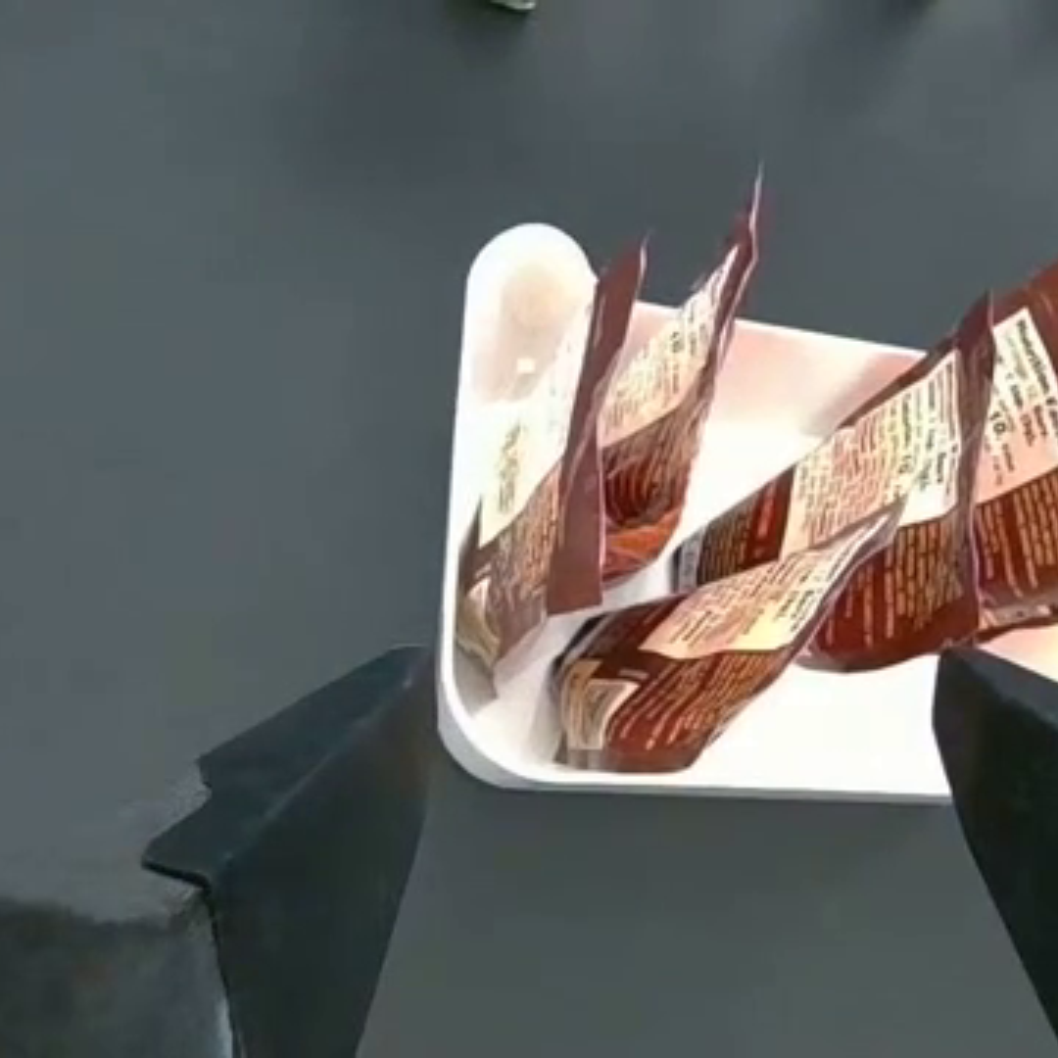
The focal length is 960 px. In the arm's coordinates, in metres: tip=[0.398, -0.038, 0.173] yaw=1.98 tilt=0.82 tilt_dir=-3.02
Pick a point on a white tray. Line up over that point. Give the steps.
White tray: at (833, 739)
Going straight down, the gripper lands at: (455, 857)
Offset right in the image ≈ 0.118 m
Offset up in the image ≈ 0.037 m
Image right, in the arm's axes = (cos(yaw), sin(yaw)) = (cos(1.98), sin(1.98)) = (-0.398, 0.917)
Image up, in the arm's axes = (-sin(yaw), cos(yaw)) = (-0.917, -0.398)
Move = offset right × image right + offset up × image up = 0.118 × (-0.398, 0.917) + 0.037 × (-0.917, -0.398) = (-0.081, 0.093) m
New position = tip + move = (0.398, -0.038) + (-0.081, 0.093) = (0.317, 0.055) m
Length of the move = √((-0.081)² + 0.093²) = 0.123 m
Lined up before the move (within 0.02 m)? 0.123 ≥ 0.02, so no
